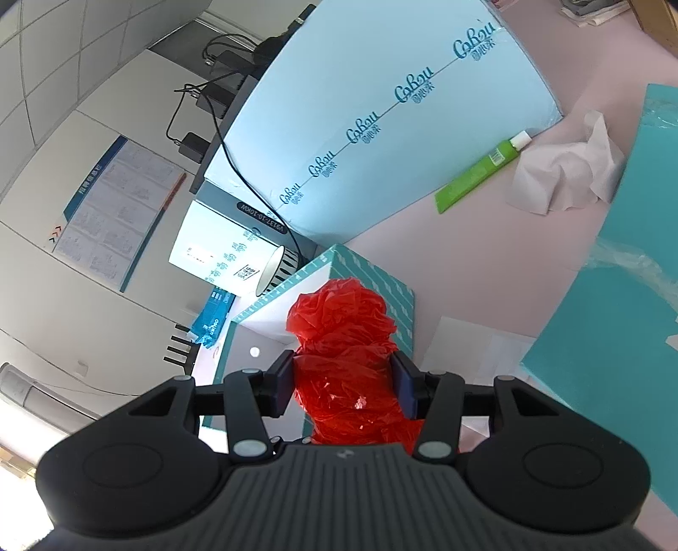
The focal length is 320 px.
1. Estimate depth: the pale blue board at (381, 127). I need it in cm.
33.8 centimetres
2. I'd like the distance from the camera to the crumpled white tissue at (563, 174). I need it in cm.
23.1 centimetres
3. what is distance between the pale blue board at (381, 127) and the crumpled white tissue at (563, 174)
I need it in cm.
21.0 centimetres
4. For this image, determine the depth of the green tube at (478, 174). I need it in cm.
33.8 centimetres
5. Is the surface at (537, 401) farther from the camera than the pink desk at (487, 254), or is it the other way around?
the pink desk at (487, 254)
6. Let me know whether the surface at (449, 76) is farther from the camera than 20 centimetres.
yes
